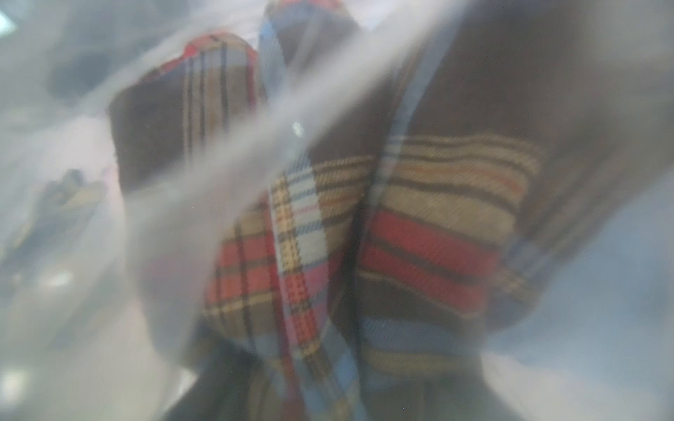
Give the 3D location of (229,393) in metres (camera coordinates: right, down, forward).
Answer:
(-0.029, 0.048, 0.066)

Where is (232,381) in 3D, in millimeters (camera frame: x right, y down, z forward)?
(-31, 50, 73)

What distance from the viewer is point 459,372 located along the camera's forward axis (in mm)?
64

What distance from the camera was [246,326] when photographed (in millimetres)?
93

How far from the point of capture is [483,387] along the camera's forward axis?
65 millimetres

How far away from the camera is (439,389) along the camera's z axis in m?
0.059

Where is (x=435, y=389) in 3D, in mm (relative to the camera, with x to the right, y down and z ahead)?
(26, 43, 59)

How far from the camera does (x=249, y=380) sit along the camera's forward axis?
0.094 m

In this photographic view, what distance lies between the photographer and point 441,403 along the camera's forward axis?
6.0 cm

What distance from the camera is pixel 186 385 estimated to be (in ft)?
0.721

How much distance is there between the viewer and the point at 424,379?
0.070 m

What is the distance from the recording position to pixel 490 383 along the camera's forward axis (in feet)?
0.531
